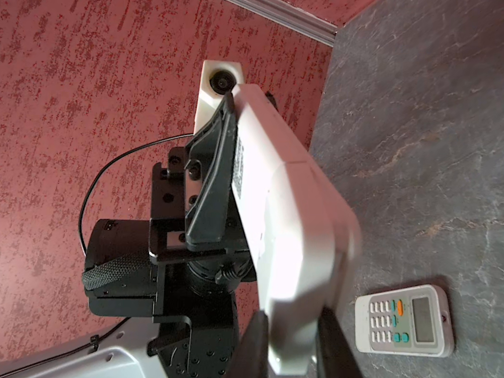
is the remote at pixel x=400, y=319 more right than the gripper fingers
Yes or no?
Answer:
Yes
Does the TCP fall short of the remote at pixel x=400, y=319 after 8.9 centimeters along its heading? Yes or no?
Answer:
Yes
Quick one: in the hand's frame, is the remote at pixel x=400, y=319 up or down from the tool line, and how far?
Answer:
21.3 centimeters down
